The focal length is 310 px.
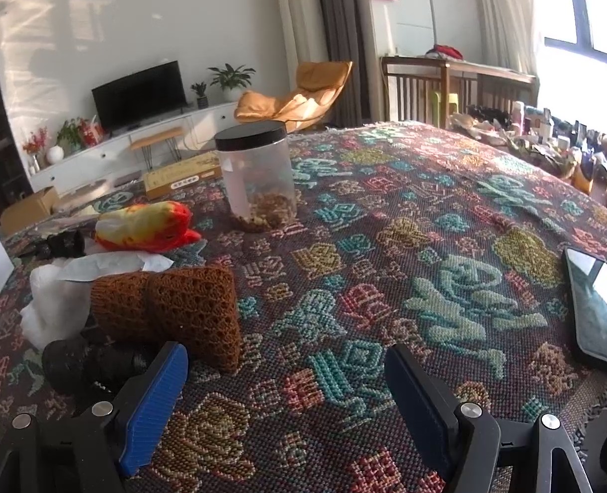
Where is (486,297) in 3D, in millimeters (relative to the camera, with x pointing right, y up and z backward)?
(162, -42, -235)

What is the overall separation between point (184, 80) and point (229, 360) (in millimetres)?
2994

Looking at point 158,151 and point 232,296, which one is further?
point 158,151

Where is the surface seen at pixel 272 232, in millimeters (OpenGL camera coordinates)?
(-36, 17, -361)

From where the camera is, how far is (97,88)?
2113 mm

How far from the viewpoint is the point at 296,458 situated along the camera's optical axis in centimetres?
14.8

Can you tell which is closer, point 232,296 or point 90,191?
point 232,296

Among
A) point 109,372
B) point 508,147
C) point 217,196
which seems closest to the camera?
point 109,372

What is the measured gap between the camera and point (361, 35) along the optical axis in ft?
7.008

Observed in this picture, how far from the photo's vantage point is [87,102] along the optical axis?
2.166 metres

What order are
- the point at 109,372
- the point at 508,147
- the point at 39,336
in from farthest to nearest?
the point at 508,147, the point at 39,336, the point at 109,372

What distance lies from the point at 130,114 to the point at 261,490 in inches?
121.52

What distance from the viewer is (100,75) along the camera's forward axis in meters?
2.107

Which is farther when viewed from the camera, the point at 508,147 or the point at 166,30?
the point at 166,30

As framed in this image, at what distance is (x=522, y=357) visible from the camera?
0.595ft

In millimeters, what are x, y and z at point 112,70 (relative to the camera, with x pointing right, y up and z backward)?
(-1757, 1712, -2135)

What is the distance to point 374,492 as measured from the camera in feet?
0.414

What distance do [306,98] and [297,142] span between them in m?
1.522

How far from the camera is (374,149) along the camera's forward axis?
1.954 ft

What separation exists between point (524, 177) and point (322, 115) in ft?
6.152

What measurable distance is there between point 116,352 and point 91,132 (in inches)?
117.47

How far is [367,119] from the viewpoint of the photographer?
2.590 metres

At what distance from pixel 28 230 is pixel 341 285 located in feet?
2.373
